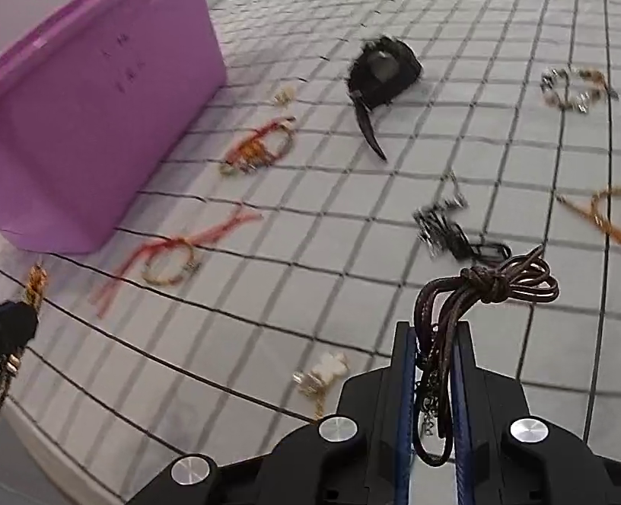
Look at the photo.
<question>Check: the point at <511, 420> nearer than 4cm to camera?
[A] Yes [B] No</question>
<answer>[B]</answer>
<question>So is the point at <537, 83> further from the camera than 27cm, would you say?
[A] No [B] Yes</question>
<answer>[B]</answer>
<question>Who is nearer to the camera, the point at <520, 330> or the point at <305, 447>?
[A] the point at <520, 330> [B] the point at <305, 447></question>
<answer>[B]</answer>
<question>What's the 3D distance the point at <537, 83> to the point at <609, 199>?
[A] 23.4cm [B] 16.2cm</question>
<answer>[B]</answer>
